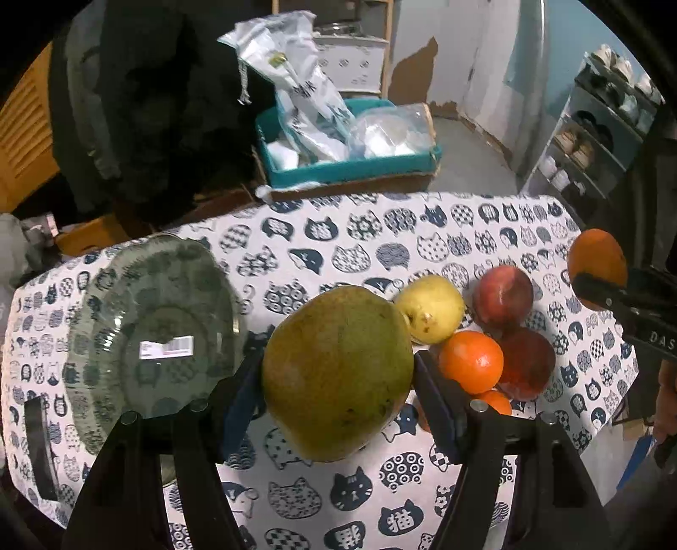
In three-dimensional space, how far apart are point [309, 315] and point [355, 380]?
1.2 inches

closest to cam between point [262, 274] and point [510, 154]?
point [262, 274]

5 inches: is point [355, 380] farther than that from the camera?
no

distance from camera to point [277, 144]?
18.7 inches

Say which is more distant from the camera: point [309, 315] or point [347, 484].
point [347, 484]

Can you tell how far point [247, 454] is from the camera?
6.7 inches

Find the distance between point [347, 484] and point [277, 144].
22.2 inches

